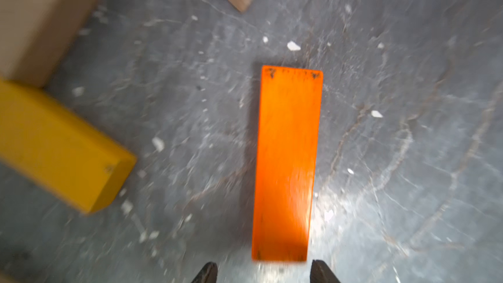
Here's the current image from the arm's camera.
Q: To grasp the orange wooden block at (291, 87), what opening width is needed?
(a) 2.2 in
(b) 4.5 in
(c) 0.5 in
(d) 1.0 in
A: (d) 1.0 in
Q: Camera-to-orange wooden block at (291, 87) range?
(a) 1.6 in
(b) 3.3 in
A: (b) 3.3 in
Q: The yellow block at (39, 138) is how far from the camera?
(a) 3.3 in
(b) 1.6 in
(c) 0.4 in
(d) 0.7 in
A: (a) 3.3 in
